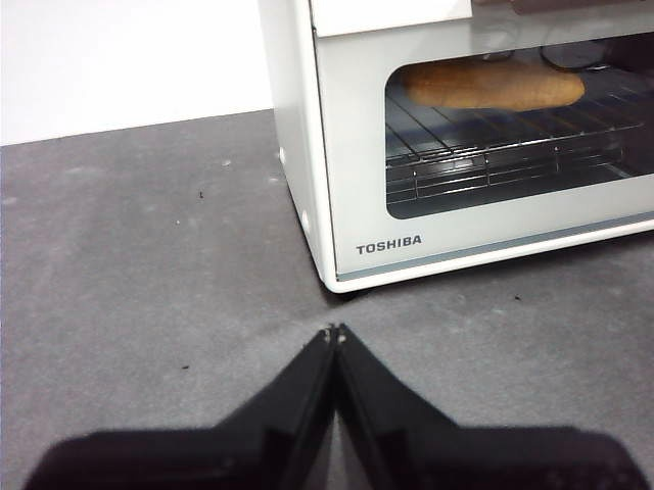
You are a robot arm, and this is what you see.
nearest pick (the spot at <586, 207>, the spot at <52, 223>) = spot at <586, 207>
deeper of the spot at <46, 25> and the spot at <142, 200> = spot at <46, 25>
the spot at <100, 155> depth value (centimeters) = 60.0
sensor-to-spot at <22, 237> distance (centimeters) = 43.5
